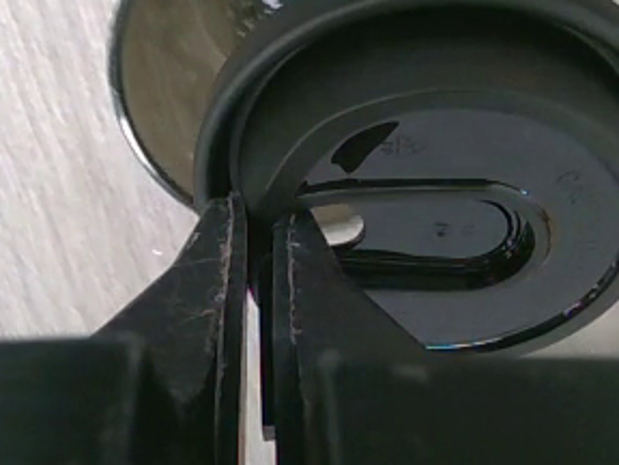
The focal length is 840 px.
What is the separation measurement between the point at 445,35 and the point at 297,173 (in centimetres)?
3.1

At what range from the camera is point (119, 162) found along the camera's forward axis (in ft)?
1.029

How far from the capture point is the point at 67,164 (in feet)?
1.031

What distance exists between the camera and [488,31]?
0.126 metres

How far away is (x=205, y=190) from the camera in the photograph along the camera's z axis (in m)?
0.152

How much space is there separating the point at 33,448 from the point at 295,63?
10.8 cm

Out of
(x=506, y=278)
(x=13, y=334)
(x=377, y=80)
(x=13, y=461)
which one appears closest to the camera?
(x=13, y=461)

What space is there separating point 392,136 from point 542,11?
29mm

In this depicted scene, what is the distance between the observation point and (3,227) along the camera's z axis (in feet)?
1.074

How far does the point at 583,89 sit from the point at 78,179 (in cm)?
23.0

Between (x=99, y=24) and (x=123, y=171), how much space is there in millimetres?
57

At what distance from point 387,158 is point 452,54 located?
0.020 meters

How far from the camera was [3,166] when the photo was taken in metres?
0.314

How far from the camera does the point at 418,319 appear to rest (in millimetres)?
163

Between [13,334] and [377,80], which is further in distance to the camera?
[13,334]

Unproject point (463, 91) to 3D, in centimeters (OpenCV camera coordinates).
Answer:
(2.2, -2.1, 12.2)

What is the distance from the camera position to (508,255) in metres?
0.152

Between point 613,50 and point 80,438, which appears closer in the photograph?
point 80,438

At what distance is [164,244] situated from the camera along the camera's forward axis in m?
0.330

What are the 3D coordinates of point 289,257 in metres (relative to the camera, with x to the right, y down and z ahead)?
(-0.003, 0.003, 0.114)

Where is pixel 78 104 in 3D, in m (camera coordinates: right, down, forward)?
(-0.085, -0.047, 0.302)

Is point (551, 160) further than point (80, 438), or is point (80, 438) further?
point (551, 160)

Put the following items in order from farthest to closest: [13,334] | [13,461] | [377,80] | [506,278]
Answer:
1. [13,334]
2. [506,278]
3. [377,80]
4. [13,461]
